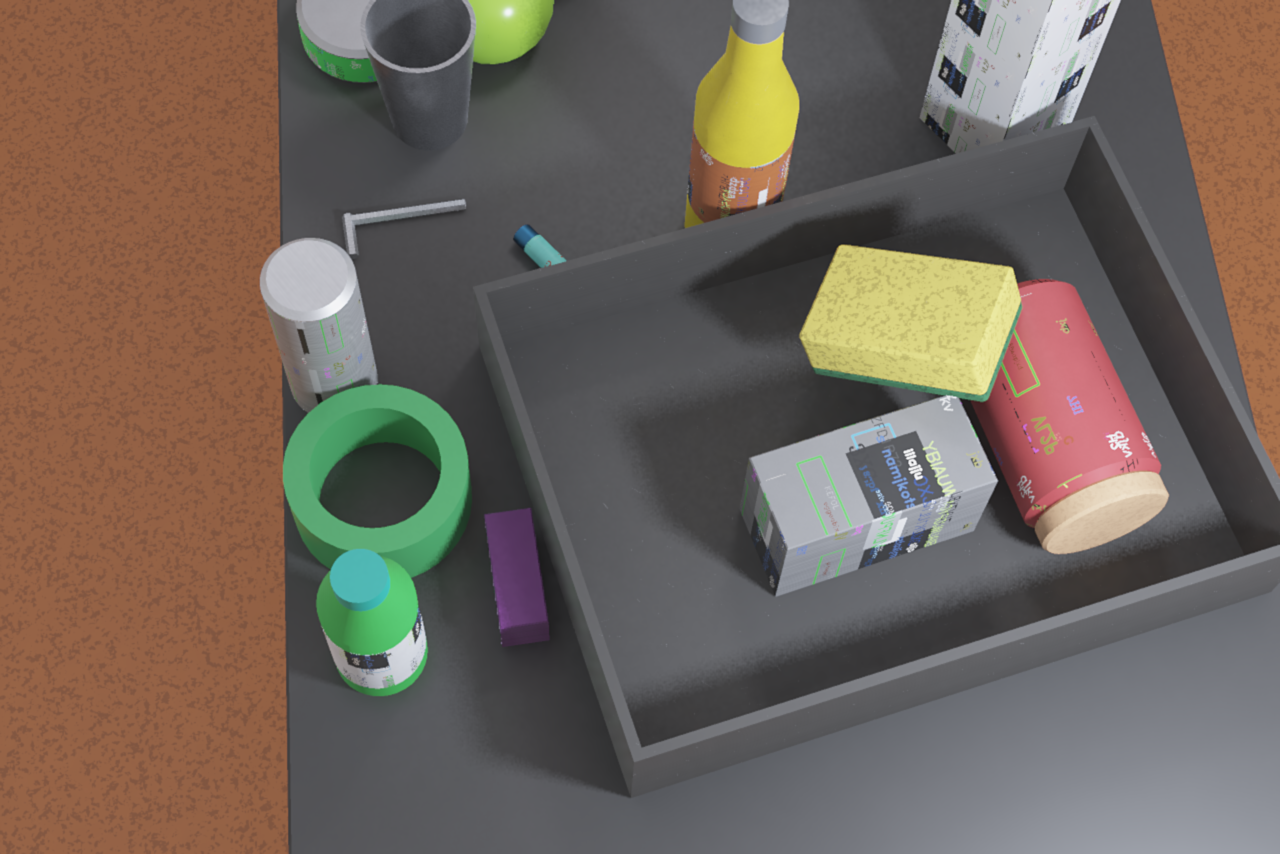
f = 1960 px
Query: For this image, determine the depth of the box at (x=865, y=493).
Result: 109.6cm.
Query: Is the spot at pixel (x=294, y=544) in excess of 50cm from the lens?
Result: Yep.
Query: Looking at this photo, what's the depth of the hex key at (x=391, y=215)?
Result: 124.9cm.
Query: Distance between the box at (x=865, y=493) and the spot at pixel (x=594, y=620) please
Result: 16.8cm.
Query: Work out how far the jar at (x=1068, y=428) is from the camera's viewpoint.
Result: 111.0cm.
Query: What's the distance from my viewpoint to the block at (x=517, y=577)?
Result: 111.9cm.
Query: How much distance separates the camera from the spot at pixel (x=594, y=620)?
Result: 106.4cm.
Query: Has the spot at pixel (x=316, y=577) got more than 50cm of space between it and the camera?
Result: Yep.
